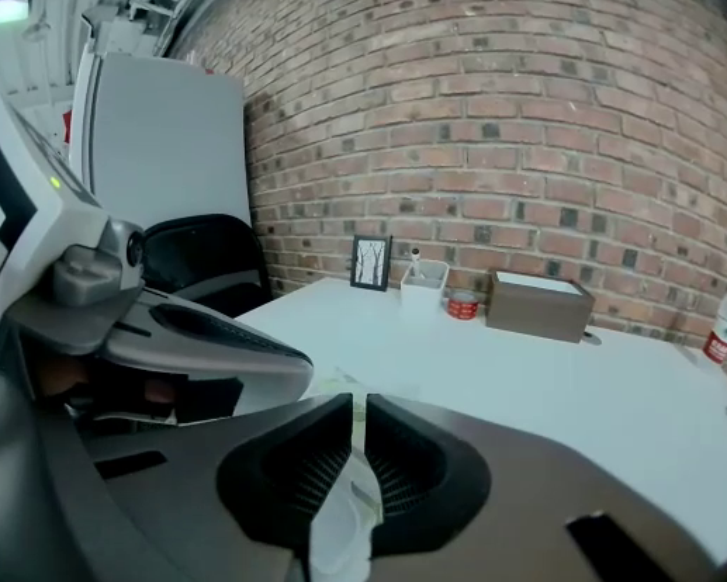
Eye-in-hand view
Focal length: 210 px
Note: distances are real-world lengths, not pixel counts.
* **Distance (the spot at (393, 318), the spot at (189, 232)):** 58.5 centimeters
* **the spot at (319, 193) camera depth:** 61.1 centimeters
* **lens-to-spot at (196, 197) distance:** 50.6 centimeters
